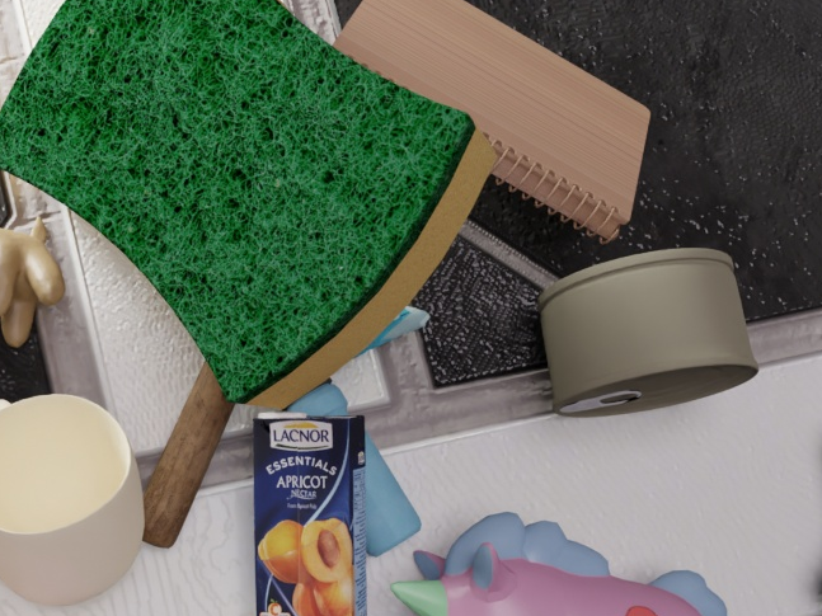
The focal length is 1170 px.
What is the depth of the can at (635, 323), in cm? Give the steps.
Edge pixels: (545, 353), (744, 313)
Real span ≈ 12.9 cm
Span in the image = √((744 - 545)² + (353 - 313)²) = 203 px
Distance = focal length × real span / span in the image = 1170 × 12.9 / 203 = 74.3 cm
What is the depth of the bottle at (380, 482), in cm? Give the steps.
Edge pixels: (314, 388), (400, 544)
Real span ≈ 11.3 cm
Span in the image = √((400 - 314)² + (544 - 388)²) = 178 px
Distance = focal length × real span / span in the image = 1170 × 11.3 / 178 = 74.3 cm
